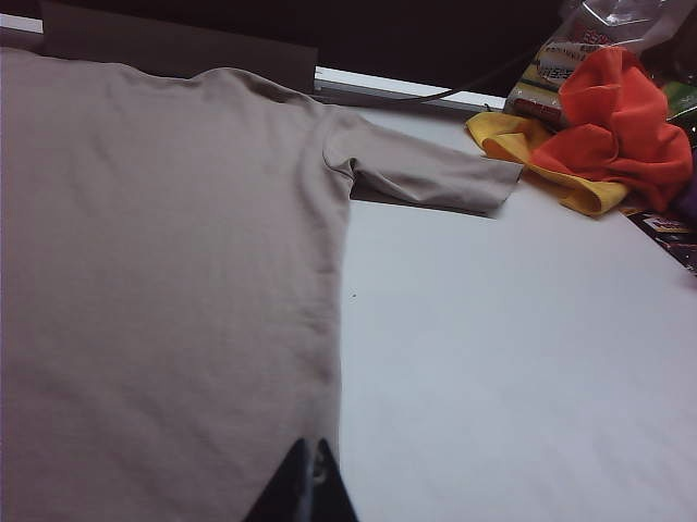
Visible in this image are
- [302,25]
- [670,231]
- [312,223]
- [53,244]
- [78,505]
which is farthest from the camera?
[302,25]

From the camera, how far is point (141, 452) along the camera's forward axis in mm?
226

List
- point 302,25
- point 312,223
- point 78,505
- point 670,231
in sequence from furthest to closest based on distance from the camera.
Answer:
point 302,25 → point 670,231 → point 312,223 → point 78,505

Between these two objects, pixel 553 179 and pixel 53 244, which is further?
pixel 553 179

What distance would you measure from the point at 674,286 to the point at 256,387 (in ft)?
1.26

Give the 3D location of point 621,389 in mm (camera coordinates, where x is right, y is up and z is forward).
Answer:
(170, -83, 317)

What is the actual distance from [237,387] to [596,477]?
193 mm

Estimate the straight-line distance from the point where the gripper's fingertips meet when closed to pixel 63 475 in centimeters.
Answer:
17.1

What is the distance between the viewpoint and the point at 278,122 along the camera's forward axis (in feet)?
1.94

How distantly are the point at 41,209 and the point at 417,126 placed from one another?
0.47m

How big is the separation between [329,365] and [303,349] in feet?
0.06

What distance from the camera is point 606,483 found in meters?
0.26

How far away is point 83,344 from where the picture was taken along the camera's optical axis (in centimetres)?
27.0

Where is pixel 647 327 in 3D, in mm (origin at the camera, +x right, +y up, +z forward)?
(223, -52, 380)

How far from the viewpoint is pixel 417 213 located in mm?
467

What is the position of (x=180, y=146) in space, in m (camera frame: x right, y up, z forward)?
(-0.172, 0.112, 0.490)

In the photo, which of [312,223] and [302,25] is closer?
[312,223]

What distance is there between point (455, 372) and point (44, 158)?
1.243ft

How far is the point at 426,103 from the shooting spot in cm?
77.3

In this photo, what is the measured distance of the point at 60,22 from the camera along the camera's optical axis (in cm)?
66.0

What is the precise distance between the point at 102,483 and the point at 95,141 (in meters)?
0.35

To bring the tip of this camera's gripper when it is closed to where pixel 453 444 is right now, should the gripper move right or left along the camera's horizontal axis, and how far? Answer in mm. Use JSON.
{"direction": "right", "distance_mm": 60}

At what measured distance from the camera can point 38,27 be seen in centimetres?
71.0

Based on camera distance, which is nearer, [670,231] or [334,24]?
[670,231]

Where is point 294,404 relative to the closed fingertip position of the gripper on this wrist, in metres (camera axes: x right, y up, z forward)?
(-0.023, -0.040, 0.167)

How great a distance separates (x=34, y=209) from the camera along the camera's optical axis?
1.183 feet

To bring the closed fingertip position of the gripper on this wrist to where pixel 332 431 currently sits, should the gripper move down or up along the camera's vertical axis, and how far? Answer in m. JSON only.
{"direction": "down", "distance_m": 0.050}
